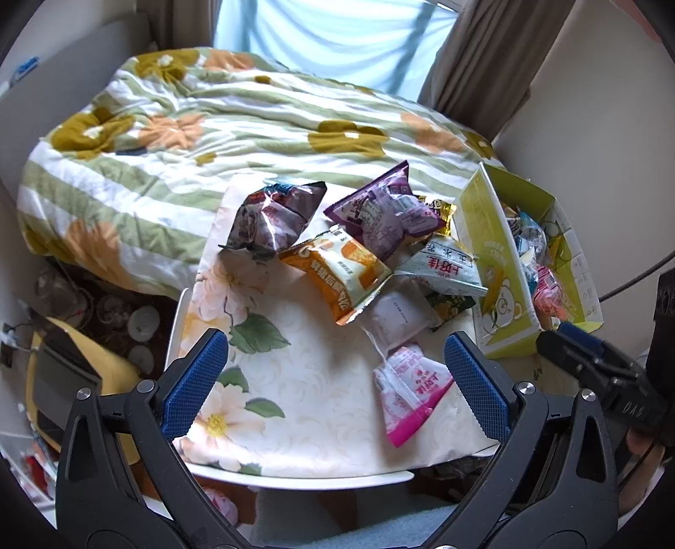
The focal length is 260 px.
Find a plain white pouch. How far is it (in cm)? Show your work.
Location: (397, 317)
Opposite edges: (380, 294), (411, 339)
Apparent span = sqrt((411 - 380)^2 + (339 - 294)^2) = 55 px
Real span ≈ 6.9 cm
Depth = focal length * real span / apparent span = 260 * 6.9 / 55 = 32.6 cm
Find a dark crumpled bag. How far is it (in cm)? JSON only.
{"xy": [274, 220], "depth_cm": 28.1}
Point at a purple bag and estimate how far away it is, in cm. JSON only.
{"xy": [380, 215], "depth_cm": 32.4}
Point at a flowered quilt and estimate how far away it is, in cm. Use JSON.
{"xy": [190, 127], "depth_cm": 70.5}
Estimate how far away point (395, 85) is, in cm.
123.1
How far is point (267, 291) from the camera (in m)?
0.313
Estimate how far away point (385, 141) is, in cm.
85.3
